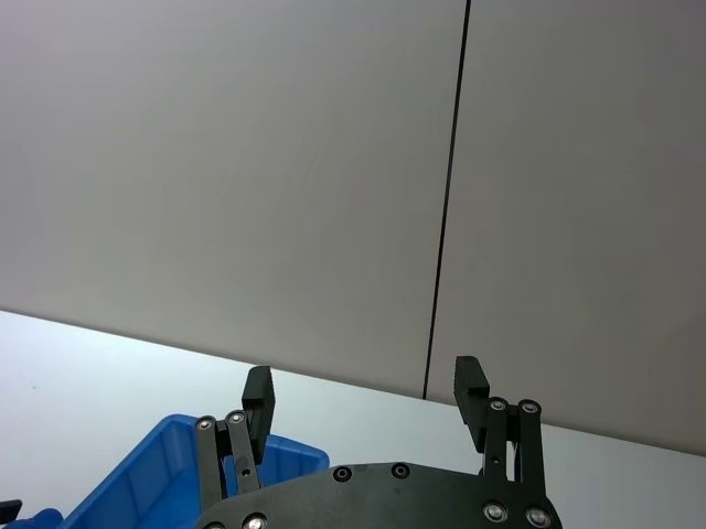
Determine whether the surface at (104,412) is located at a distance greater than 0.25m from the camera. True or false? True
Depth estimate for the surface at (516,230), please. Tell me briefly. 0.469m or so.
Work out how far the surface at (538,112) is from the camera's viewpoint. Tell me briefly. The surface at (538,112) sits about 0.420m away.
